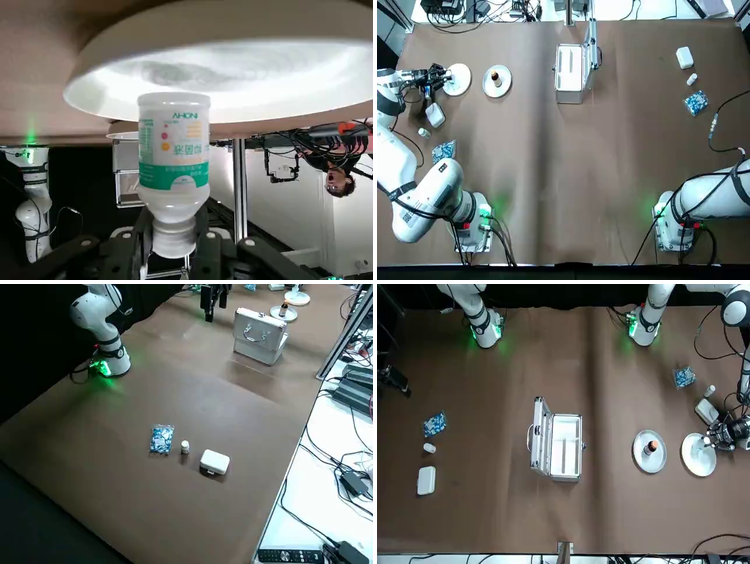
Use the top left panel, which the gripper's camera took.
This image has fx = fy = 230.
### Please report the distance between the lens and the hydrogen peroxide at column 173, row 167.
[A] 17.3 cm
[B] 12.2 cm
B

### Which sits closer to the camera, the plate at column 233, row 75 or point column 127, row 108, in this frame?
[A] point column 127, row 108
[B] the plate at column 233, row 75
B

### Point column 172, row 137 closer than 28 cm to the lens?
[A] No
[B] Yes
B

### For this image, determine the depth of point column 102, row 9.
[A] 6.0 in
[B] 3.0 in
B

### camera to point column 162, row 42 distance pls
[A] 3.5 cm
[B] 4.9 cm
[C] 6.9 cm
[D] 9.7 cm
C

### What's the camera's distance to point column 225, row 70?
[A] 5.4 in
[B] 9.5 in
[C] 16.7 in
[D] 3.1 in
A

